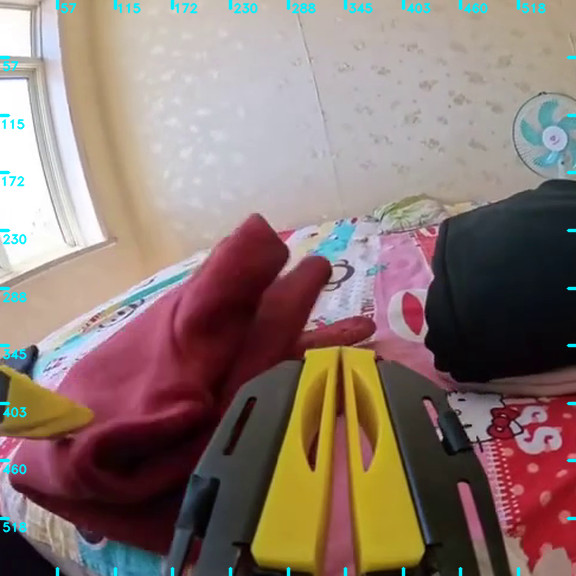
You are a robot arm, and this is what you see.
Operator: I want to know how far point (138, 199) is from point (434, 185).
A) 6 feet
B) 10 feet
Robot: A
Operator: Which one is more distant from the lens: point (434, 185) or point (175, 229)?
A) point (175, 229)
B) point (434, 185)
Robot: A
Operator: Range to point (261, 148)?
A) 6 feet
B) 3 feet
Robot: A
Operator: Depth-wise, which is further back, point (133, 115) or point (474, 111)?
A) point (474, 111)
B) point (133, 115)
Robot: B
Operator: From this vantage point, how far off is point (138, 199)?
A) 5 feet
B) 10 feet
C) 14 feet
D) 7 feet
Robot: D
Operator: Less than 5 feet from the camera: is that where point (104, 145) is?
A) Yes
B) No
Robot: B
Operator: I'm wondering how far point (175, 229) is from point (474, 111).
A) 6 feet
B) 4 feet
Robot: A
